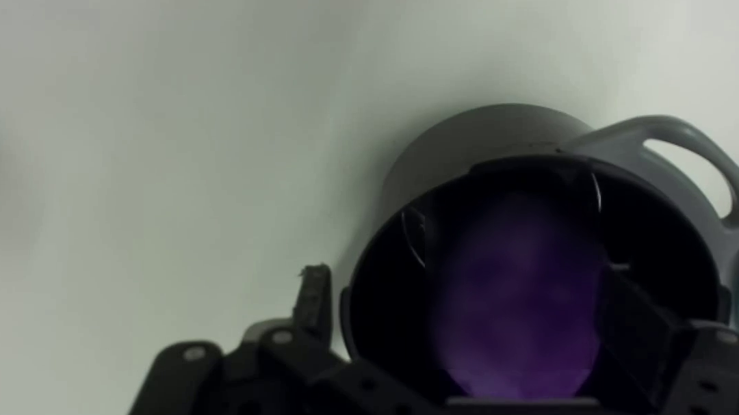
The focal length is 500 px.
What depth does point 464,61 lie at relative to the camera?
0.714 feet

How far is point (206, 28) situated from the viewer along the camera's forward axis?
0.223 meters

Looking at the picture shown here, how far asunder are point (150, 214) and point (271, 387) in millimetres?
174

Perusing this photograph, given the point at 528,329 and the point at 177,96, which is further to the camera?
the point at 177,96

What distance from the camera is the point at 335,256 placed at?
25.4cm

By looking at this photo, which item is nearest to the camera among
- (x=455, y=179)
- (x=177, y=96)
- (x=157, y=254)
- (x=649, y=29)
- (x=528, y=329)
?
(x=455, y=179)

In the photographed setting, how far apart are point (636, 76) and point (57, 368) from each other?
1.125 ft

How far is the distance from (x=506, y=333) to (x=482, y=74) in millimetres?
111

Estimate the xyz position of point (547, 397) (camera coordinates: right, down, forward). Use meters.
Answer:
(0.062, 0.066, 0.173)

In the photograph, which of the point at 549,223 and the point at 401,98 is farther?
the point at 401,98

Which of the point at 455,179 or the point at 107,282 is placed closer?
the point at 455,179

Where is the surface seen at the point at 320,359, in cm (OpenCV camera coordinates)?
(-1.0, 3.2, 10.5)

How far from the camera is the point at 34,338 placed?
288 millimetres

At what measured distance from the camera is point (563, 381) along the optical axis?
0.171 m

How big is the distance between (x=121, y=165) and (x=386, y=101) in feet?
0.442

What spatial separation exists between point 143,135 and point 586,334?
0.691ft

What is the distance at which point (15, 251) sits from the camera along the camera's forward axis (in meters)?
0.270

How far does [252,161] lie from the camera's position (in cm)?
24.1

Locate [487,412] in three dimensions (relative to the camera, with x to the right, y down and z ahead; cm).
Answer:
(2.2, 3.8, 9.3)

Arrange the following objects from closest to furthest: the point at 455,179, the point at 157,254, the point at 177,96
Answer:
the point at 455,179 < the point at 177,96 < the point at 157,254

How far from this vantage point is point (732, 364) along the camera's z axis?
10.5 centimetres

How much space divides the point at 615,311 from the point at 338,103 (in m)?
0.141

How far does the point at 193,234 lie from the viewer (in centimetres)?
25.7
